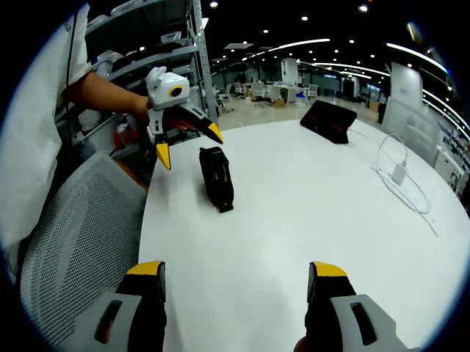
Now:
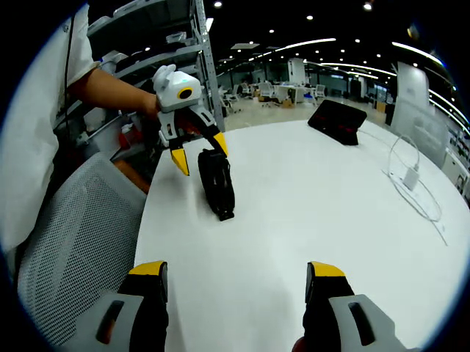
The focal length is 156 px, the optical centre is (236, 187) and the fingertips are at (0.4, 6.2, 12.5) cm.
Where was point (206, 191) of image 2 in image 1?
[207, 186]
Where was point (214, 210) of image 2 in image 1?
[215, 203]
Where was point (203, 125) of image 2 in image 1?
[196, 119]
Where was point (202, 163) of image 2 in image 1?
[203, 160]
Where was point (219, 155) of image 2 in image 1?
[218, 152]
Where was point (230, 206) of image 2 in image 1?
[229, 200]
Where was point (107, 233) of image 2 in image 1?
[110, 230]
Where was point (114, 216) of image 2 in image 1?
[117, 214]
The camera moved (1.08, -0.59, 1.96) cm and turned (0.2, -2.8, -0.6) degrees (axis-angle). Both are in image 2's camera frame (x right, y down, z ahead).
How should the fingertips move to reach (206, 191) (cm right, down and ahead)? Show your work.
In image 1: (207, 186)
Lens distortion: small
Without the rotation = (207, 186) rotated by (-0.2, 2.8, 0.6) degrees = (215, 186)
Parallax in x = 215 - 206 = 9 px, too small to triangulate
Depth by eye ≈ 24.4 cm
Right of the camera = (x - centre x) × depth / focal length = (206 - 236) × 24.4 / 156 = -4.7 cm
Down from the camera = (y - centre y) × depth / focal length = (191 - 187) × 24.4 / 156 = 0.6 cm
From the fingertips = (right, down, depth) - fingertips = (-4.7, 0.6, 24.4) - (0.4, 6.2, 12.5) = (-5.1, -5.6, 11.9) cm
Between the fingers? no
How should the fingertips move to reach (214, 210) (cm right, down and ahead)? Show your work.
In image 1: (215, 203)
Lens distortion: small
Without the rotation = (215, 203) rotated by (-0.2, 2.8, 0.6) degrees = (223, 203)
Parallax in x = 223 - 214 = 9 px, too small to triangulate
Depth by eye ≈ 24.7 cm
Right of the camera ≈ -3.5 cm
Down from the camera ≈ 3.8 cm
From the fingertips = (right, down, depth) - fingertips = (-3.5, 3.8, 24.7) - (0.4, 6.2, 12.5) = (-3.9, -2.4, 12.2) cm
Between the fingers? no
